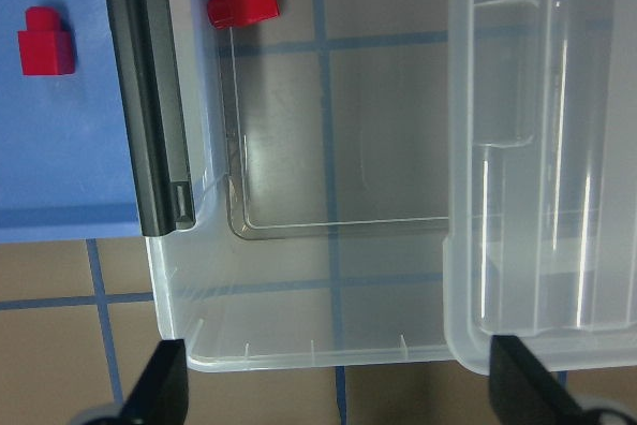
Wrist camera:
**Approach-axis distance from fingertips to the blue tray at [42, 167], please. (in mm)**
310 mm

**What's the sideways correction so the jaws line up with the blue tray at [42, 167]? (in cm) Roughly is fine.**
left by 25 cm

